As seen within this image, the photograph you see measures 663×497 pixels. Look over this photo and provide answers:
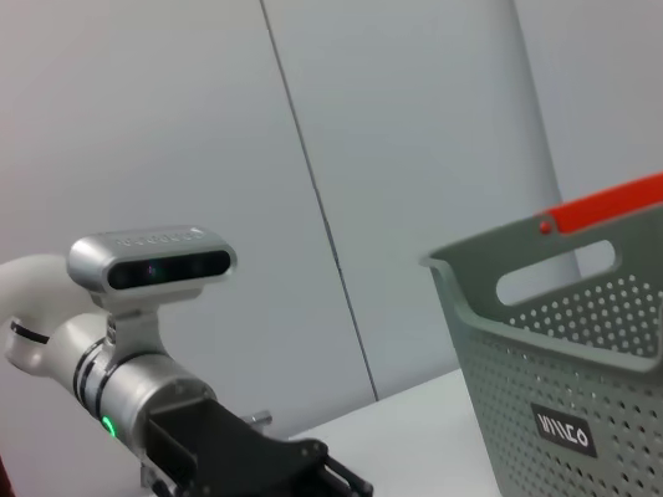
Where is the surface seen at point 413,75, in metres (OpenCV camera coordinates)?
(0.095, -0.202, 0.874)

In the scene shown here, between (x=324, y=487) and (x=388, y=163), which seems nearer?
(x=324, y=487)

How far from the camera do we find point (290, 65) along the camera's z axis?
32.74 inches

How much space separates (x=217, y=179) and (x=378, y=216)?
192 mm

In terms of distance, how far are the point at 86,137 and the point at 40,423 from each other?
0.294 m

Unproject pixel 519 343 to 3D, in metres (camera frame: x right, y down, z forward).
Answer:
(0.105, 0.053, 0.420)

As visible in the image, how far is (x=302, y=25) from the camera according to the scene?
0.831m

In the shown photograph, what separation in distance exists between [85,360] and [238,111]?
391 millimetres

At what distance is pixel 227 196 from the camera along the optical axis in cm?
82.5

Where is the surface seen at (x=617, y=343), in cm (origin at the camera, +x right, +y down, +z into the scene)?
(23.6, 7.9, 61.7)

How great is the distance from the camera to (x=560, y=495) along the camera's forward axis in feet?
1.450

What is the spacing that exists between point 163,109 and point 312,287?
25.3cm

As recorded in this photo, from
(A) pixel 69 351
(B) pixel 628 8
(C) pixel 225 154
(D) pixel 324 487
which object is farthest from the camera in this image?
(C) pixel 225 154

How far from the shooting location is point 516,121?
916 mm

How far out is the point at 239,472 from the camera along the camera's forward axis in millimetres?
410

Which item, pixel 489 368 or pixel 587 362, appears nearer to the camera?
pixel 587 362

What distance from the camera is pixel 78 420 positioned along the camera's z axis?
791 millimetres

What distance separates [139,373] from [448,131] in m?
0.536

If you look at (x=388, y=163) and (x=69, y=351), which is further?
(x=388, y=163)

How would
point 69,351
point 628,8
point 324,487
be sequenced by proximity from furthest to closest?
point 628,8 → point 69,351 → point 324,487

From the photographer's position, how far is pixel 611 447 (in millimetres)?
376

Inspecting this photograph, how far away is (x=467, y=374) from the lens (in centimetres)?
53.2

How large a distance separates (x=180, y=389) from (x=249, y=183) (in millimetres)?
392
